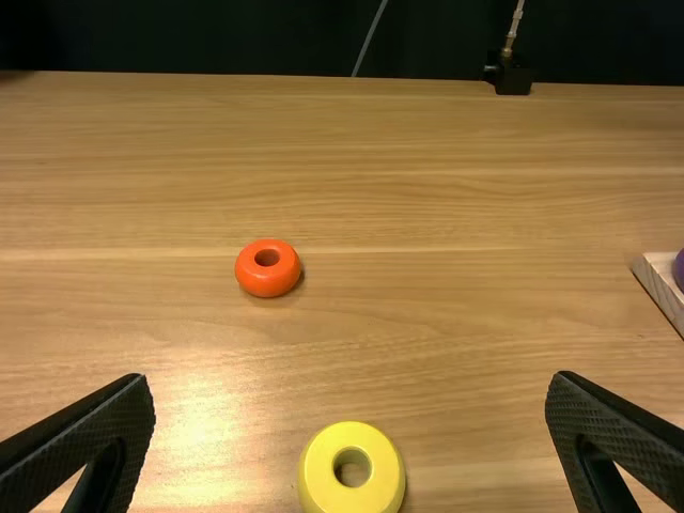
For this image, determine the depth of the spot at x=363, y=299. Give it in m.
Depth: 0.278 m.
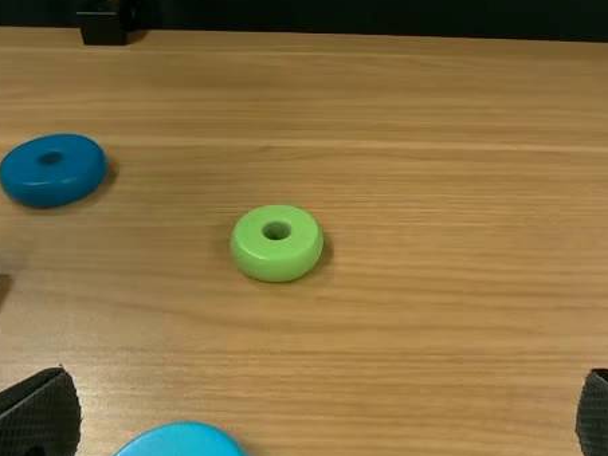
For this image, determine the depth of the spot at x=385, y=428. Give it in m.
Depth: 0.234 m.
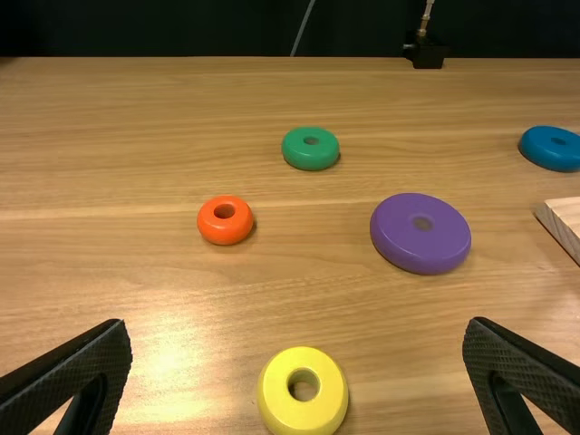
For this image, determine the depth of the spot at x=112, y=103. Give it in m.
Depth: 0.432 m.
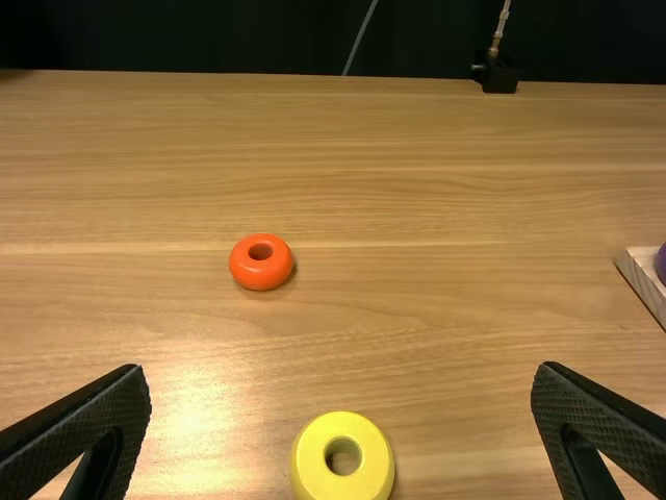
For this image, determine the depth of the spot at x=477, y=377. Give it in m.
Depth: 0.235 m.
